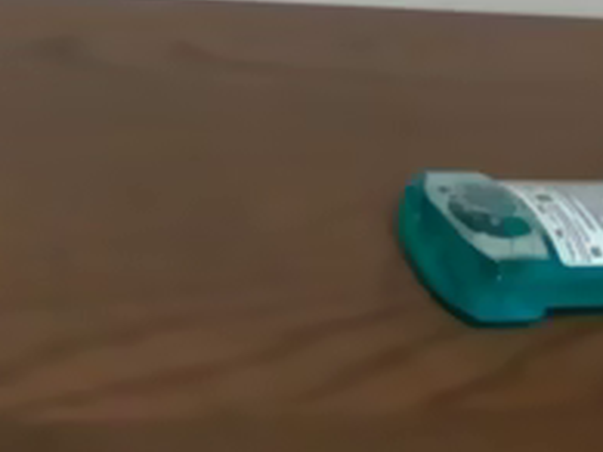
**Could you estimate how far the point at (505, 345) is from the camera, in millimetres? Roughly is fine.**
Roughly 418 millimetres.

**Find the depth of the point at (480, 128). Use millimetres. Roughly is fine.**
Roughly 574 millimetres.

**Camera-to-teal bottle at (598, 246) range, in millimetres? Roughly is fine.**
Roughly 429 millimetres.

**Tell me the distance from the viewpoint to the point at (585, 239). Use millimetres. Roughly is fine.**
Roughly 429 millimetres.

